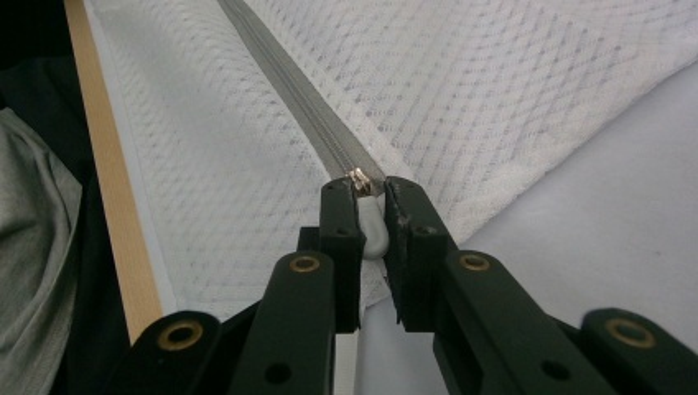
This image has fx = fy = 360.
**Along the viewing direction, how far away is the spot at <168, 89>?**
20.2 cm

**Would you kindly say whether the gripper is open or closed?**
The gripper is mostly closed, with only a narrow gap between its fingers.

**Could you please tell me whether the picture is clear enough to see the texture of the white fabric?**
Yes, the picture is clear enough to see the fabric's textured pattern.

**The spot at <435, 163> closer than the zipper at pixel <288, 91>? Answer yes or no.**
yes

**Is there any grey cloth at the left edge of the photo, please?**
Yes, there is some grey cloth at the left edge.

